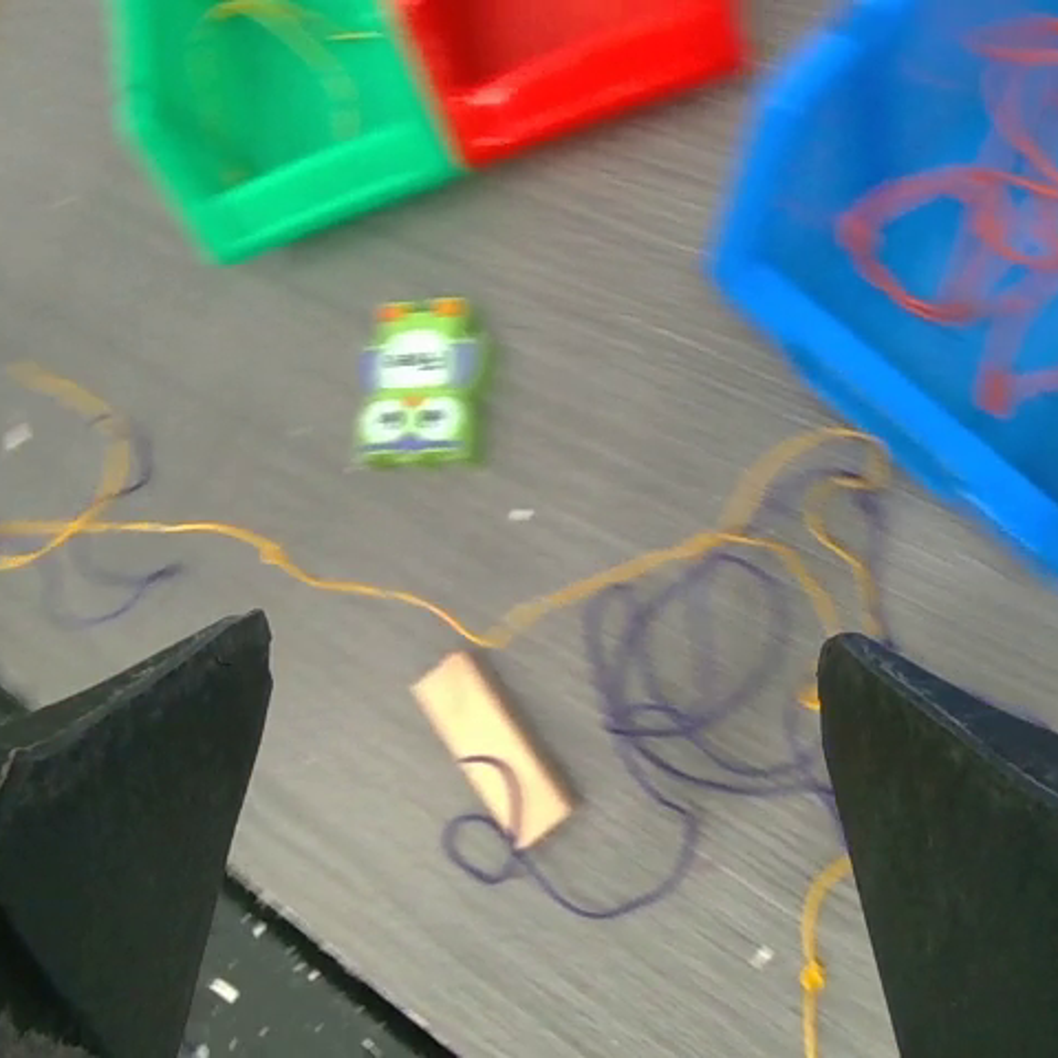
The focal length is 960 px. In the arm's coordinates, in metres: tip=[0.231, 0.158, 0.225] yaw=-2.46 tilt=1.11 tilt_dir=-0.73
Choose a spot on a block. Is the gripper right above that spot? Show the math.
Block: at (494, 748)
Spot straight below the gripper: (734, 692)
Error right in the image ≈ -0.088 m
Error up in the image ≈ -0.021 m
Image right, in the arm's axes = (cos(yaw), sin(yaw)) = (cos(-2.46), sin(-2.46)) = (-0.777, -0.630)
Image up, in the arm's axes = (-sin(yaw), cos(yaw)) = (0.630, -0.777)
Move = error right × image right + error up × image up = -0.088 × (-0.777, -0.630) + (-0.021) × (0.630, -0.777) = (0.055, 0.072) m
Goal = tip + move = (0.231, 0.158) + (0.055, 0.072) = (0.286, 0.230) m
Length of the move = √(0.055² + 0.072²) = 0.091 m
Lined up (within 0.02 m)? 0.091 ≥ 0.02, so no
